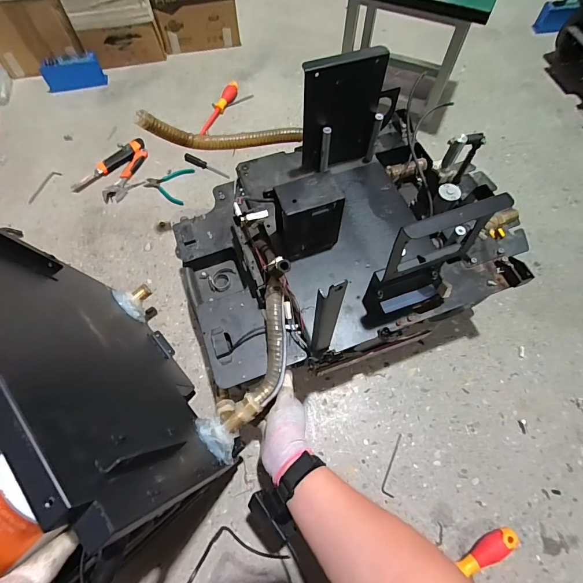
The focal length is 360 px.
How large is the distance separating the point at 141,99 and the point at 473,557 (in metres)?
1.308

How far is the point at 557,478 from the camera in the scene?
611mm

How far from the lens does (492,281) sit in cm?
58.4

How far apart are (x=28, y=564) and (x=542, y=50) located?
4.963ft

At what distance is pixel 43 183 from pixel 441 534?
1153 millimetres

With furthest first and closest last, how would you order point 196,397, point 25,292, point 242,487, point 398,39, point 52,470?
point 398,39 → point 196,397 → point 242,487 → point 25,292 → point 52,470

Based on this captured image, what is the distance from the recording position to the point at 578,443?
2.068ft

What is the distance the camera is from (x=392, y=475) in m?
0.618

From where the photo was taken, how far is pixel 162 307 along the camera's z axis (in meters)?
0.759

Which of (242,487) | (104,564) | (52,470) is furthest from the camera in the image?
(242,487)

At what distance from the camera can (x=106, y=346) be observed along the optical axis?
0.459 metres

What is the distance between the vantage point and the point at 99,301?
1.843 feet

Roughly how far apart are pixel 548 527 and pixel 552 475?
0.270 ft

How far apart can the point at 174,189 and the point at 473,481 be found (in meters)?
0.882

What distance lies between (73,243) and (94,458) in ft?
2.275

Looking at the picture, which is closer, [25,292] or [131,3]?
[25,292]

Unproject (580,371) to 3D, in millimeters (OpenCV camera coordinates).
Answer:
(553, 152, 682)

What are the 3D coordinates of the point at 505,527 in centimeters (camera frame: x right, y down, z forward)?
(34.2, 37.6, 56.8)

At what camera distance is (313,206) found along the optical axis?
0.516 meters

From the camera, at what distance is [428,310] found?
0.584 metres

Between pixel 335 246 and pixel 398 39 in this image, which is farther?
pixel 398 39

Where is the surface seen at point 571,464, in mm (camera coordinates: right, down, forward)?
(486, 300, 617)

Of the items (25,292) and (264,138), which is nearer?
(25,292)
